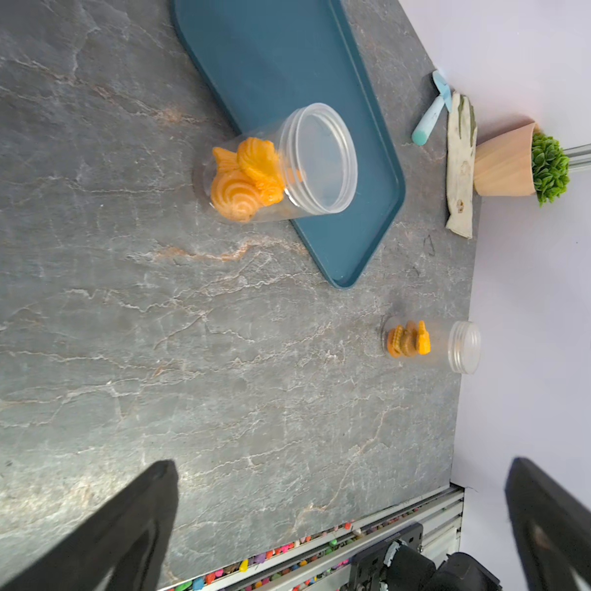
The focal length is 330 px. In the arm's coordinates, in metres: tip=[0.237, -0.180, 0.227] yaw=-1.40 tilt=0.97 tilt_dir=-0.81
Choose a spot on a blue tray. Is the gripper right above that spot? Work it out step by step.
Blue tray: at (275, 52)
Going straight down, the gripper lands at: (99, 373)
Gap right in the picture ≈ 0.141 m
Gap up in the picture ≈ 0.273 m
Picture right, in the arm's axes = (cos(yaw), sin(yaw)) = (cos(-1.40), sin(-1.40)) = (0.170, -0.985)
Picture up, in the arm's axes = (-sin(yaw), cos(yaw)) = (0.985, 0.170)
Move = gap right × picture right + gap up × picture up = 0.141 × (0.170, -0.985) + 0.273 × (0.985, 0.170) = (0.293, -0.092) m
Target = tip + move = (0.237, -0.180) + (0.293, -0.092) = (0.530, -0.272) m
Distance to move = √(0.293² + (-0.092)²) = 0.307 m
Lined up (within 0.02 m)? 0.307 ≥ 0.02, so no
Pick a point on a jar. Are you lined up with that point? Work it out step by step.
Jar: at (285, 171)
Going straight down, the gripper lands at: (99, 373)
Gap right in the picture ≈ 0.063 m
Gap up in the picture ≈ 0.120 m
Picture right, in the arm's axes = (cos(yaw), sin(yaw)) = (cos(-1.40), sin(-1.40)) = (0.170, -0.985)
Picture up, in the arm's axes = (-sin(yaw), cos(yaw)) = (0.985, 0.170)
Move = gap right × picture right + gap up × picture up = 0.063 × (0.170, -0.985) + 0.120 × (0.985, 0.170) = (0.129, -0.042) m
Target = tip + move = (0.237, -0.180) + (0.129, -0.042) = (0.366, -0.222) m
Distance to move = √(0.129² + (-0.042)²) = 0.136 m
Lined up (within 0.02 m)? 0.136 ≥ 0.02, so no
